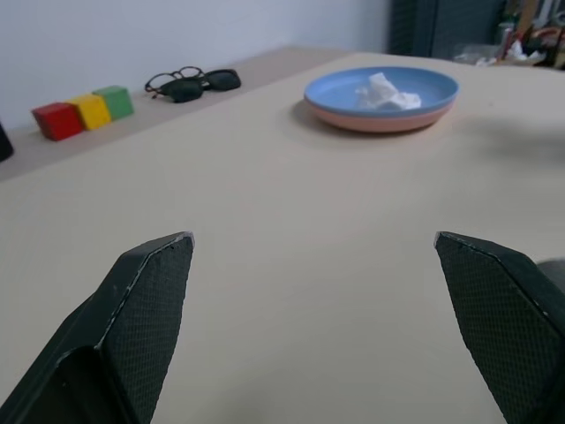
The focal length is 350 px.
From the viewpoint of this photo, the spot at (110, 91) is 54.1 centimeters away.
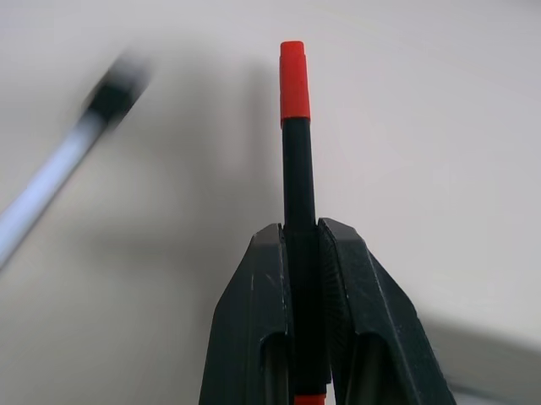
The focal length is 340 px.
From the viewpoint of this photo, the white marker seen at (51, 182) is 13.4 centimeters away.
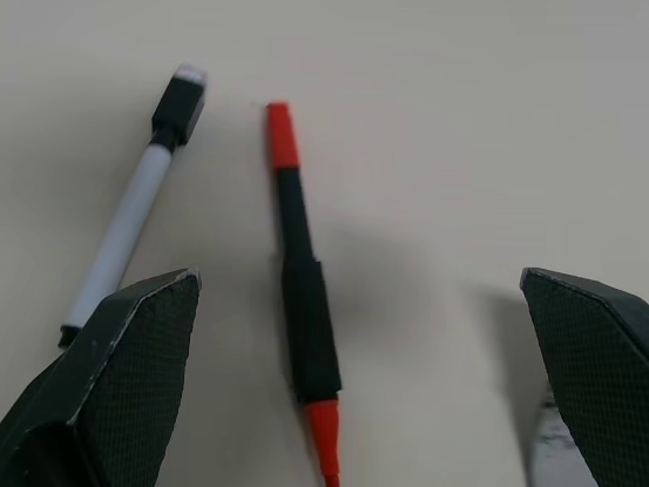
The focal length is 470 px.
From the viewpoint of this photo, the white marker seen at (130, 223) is 15.0 centimeters away.
